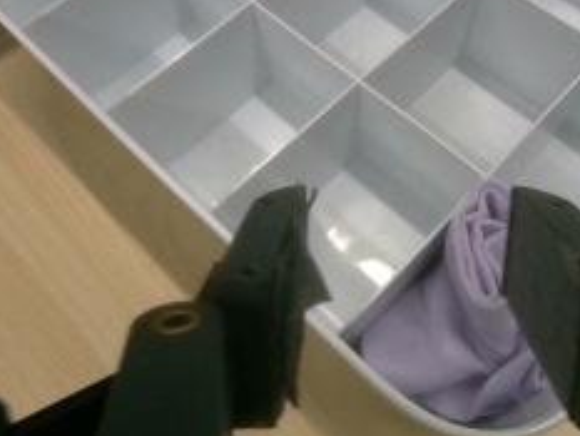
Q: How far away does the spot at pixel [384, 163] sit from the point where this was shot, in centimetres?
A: Approximately 23.8 centimetres.
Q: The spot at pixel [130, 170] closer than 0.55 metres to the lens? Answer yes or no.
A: yes
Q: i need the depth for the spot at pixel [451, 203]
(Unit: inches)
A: 8.5 inches from the camera.
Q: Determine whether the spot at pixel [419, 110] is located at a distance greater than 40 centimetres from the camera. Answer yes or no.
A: no
